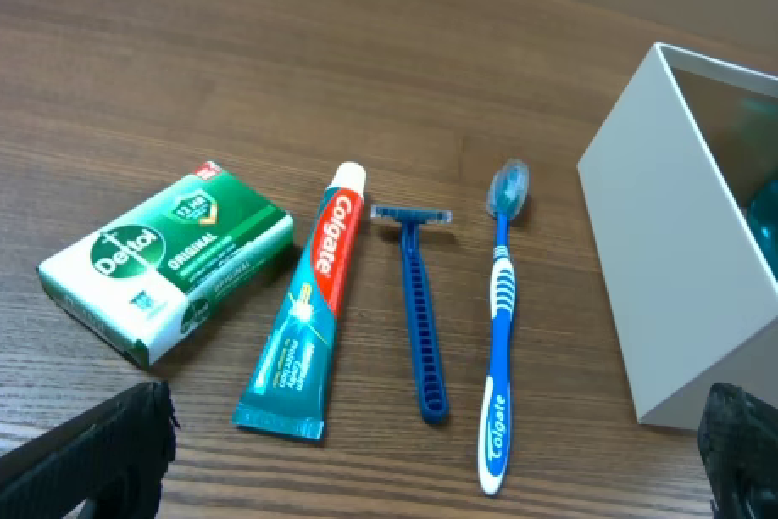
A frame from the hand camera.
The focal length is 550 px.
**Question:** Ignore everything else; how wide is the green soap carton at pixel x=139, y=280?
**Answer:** 5.4 cm

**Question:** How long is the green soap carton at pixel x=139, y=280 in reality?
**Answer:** 8.6 cm

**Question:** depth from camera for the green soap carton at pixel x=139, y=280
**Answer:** 21.3 cm

